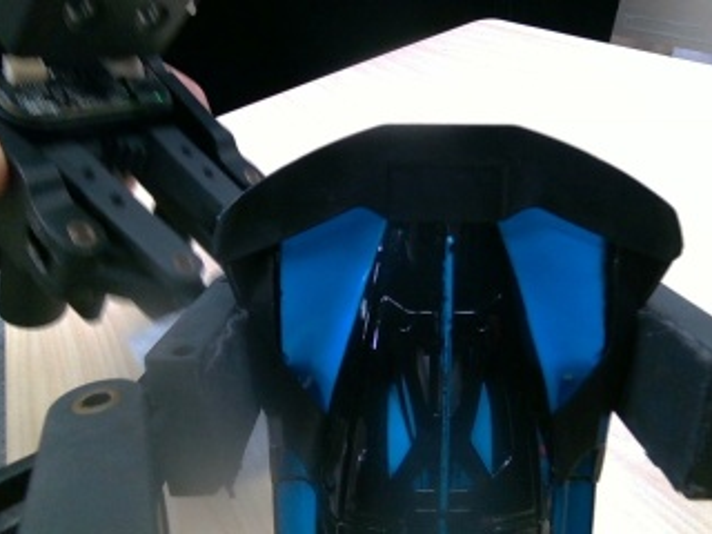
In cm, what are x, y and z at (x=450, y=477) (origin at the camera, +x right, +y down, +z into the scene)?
(1.7, 3.7, 8.4)

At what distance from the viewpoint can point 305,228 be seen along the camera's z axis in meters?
0.073

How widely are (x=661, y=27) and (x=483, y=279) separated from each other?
173.9 cm

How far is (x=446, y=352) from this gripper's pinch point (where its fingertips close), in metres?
0.031

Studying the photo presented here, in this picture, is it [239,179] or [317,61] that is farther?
[317,61]

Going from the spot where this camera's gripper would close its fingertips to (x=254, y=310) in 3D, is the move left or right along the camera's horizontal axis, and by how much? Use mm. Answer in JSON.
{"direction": "left", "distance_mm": 32}

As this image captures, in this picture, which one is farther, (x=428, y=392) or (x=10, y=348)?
(x=10, y=348)

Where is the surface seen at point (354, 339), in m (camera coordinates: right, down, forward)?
(0.000, 0.012, 0.080)

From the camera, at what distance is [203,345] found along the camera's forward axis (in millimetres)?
71

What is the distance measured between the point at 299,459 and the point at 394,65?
544mm

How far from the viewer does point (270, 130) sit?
1.578ft

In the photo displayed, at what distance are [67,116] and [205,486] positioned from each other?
102mm

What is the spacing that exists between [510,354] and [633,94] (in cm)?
42.7

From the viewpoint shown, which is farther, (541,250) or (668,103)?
(668,103)

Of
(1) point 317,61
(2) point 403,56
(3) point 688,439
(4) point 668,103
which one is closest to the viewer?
(3) point 688,439

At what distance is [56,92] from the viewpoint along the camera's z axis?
0.422 feet

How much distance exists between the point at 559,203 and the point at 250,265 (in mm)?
48

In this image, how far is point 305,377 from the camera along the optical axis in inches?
3.19

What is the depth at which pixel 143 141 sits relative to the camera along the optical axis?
14.8 cm

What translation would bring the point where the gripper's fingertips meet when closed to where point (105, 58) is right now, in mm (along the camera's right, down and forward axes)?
(-87, -68, 30)

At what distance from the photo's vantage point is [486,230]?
0.244 feet

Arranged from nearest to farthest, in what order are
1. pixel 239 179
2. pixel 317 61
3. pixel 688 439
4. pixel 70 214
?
pixel 688 439, pixel 70 214, pixel 239 179, pixel 317 61

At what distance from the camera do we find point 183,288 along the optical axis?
0.379 ft

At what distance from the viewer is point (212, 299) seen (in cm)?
8.6

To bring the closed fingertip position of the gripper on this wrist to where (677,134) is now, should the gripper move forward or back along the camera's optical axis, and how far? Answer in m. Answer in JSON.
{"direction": "forward", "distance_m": 0.240}

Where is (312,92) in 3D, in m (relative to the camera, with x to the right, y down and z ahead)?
(-0.047, -0.193, 0.536)

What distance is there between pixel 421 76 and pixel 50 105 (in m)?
0.450
